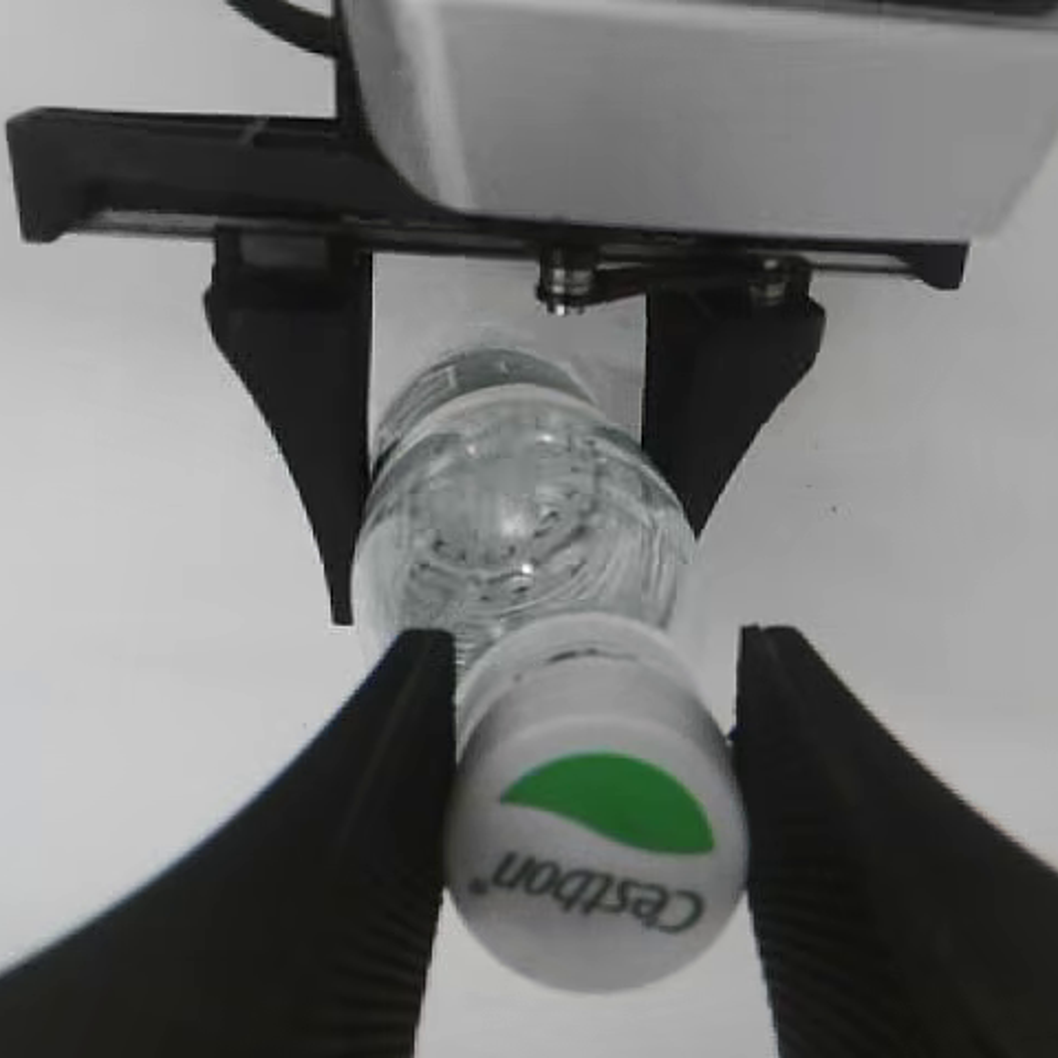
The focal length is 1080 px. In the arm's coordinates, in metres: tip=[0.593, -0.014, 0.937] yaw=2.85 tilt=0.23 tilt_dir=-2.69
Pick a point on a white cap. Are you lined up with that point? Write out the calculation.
White cap: pixel (591, 840)
Going straight down, the gripper lands at: (600, 715)
Error right in the image ≈ -0.004 m
Error up in the image ≈ -0.003 m
Image right, in the arm's axes = (cos(yaw), sin(yaw)) = (cos(2.85), sin(2.85)) = (-0.958, 0.287)
Image up, in the arm's axes = (-sin(yaw), cos(yaw)) = (-0.287, -0.958)
Move = error right × image right + error up × image up = -0.004 × (-0.958, 0.287) + (-0.003) × (-0.287, -0.958) = (0.005, 0.002) m
Goal = tip + move = (0.593, -0.014) + (0.005, 0.002) = (0.598, -0.012) m
Length of the move = √(0.005² + 0.002²) = 0.005 m
Lined up (within 0.02 m)? 0.005 < 0.02, so yes
